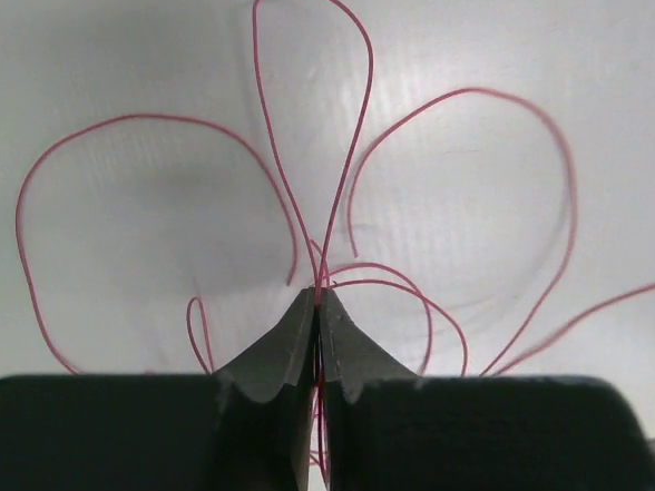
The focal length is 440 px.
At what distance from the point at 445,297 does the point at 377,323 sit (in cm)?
3.1

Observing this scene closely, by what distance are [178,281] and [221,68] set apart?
0.270 feet

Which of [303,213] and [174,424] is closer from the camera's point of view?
[174,424]

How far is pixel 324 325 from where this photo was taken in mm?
106

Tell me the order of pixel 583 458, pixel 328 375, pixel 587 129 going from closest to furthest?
pixel 583 458, pixel 328 375, pixel 587 129

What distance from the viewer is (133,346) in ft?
0.60

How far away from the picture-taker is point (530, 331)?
0.19m

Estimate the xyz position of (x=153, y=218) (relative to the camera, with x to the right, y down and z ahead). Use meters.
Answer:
(-0.067, -0.010, 0.164)

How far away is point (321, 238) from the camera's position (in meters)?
0.17

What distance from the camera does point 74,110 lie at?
0.15 meters

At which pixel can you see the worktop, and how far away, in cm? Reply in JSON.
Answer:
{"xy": [129, 62], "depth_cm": 14.6}

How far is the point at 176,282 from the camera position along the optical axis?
0.17 metres

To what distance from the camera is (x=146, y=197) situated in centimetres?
16.1

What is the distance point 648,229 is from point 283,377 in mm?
177

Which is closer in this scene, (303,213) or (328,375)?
(328,375)

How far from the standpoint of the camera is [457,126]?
0.16m

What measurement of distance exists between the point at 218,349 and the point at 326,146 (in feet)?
0.32

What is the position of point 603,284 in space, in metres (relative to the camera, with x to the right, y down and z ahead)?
(0.117, 0.017, 0.188)
